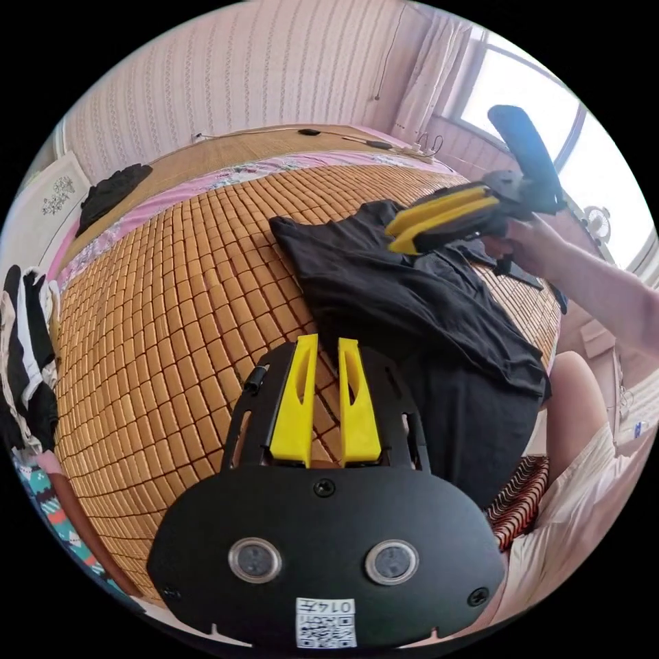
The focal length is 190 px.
Nearer to camera: the black long sleeve at [412, 309], or the point at [283, 432]?
I'd say the point at [283, 432].

Nearer to camera: the point at [434, 176], or the point at [239, 336]?
I'd say the point at [239, 336].

Nearer to camera: the point at [454, 447], or the point at [195, 439]?
I'd say the point at [195, 439].

Give me the depth of the point at [266, 309]. Answer in cm.
It's 23.2 cm away.

I want to know how far the point at [239, 336] is from the black long sleeve at [412, 309]. Answer in cm.
About 21.8 cm.

distance camera the point at [450, 428]
Answer in cm.
19.7 cm, roughly.

